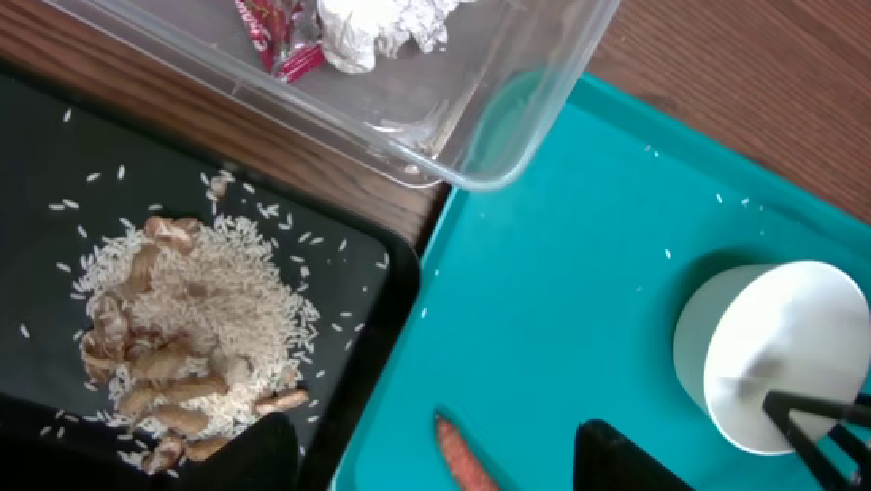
Please find the distance between the white tissue at pixel (x=384, y=8) and the gripper's fingertips.
1) 11.6 centimetres
2) 19.3 centimetres
3) 32.3 centimetres
4) 53.9 centimetres
2
Quick one: fingertip distance to the teal tray at pixel (x=568, y=262)?
1) 14.0 centimetres
2) 23.1 centimetres
3) 5.1 centimetres
4) 8.5 centimetres
2
Lateral offset direction of the black tray at pixel (x=18, y=151) relative to the TCP: left or right?
1) right
2) left
2
For the black tray at pixel (x=18, y=151), give the up-or-down offset from the gripper's boresight in the wrist image. I need it in cm.
up by 1.2 centimetres
